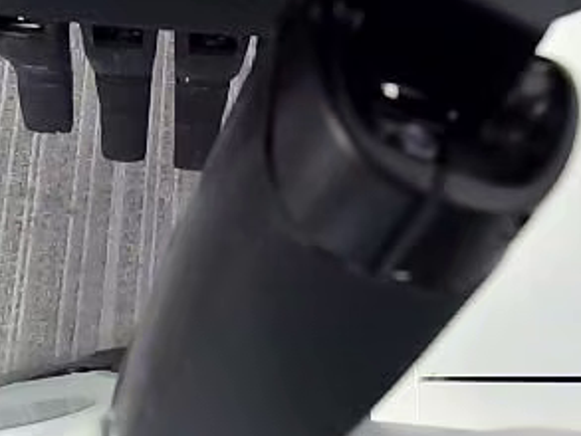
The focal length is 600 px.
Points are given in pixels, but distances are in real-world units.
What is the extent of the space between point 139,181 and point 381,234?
619mm

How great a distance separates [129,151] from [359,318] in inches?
4.39

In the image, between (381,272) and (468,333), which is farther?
(468,333)

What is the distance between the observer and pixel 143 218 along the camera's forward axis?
0.642 metres

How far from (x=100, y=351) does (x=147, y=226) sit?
137mm

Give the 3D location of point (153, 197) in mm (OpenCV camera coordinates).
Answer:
(-151, -23, 651)

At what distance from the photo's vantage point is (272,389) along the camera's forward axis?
0.077 m

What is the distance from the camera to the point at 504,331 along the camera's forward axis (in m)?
0.482

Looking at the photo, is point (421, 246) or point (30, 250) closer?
point (421, 246)

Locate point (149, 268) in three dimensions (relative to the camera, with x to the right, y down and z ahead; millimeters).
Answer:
(-150, 53, 632)

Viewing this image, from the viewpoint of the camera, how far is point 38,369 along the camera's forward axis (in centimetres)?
58.2

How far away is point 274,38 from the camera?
6.2 centimetres

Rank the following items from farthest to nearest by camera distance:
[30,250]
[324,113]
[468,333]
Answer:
[30,250] → [468,333] → [324,113]

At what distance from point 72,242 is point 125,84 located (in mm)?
526

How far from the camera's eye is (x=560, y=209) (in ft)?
1.397

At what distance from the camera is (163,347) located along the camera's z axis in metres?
0.083

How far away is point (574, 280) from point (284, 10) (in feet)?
1.308

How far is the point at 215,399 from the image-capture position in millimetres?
83

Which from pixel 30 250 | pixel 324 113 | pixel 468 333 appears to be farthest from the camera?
pixel 30 250

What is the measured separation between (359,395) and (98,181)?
605 millimetres

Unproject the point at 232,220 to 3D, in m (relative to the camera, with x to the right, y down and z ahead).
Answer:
(-0.006, 0.000, 0.064)

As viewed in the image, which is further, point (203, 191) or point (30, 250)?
point (30, 250)

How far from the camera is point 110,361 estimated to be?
0.595 m
